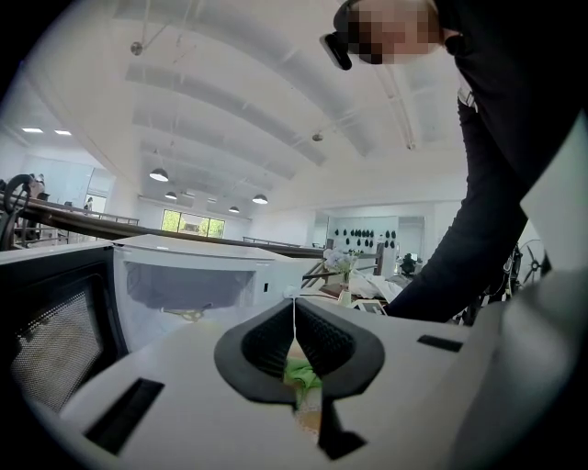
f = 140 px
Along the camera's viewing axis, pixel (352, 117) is 2109 mm out.
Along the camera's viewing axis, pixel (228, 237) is 5765 mm out.
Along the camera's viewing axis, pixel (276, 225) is 5367 mm out.
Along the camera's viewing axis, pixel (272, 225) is 5488 mm out.
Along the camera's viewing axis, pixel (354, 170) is 3314 mm out.
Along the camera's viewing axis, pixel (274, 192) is 5445 mm out.
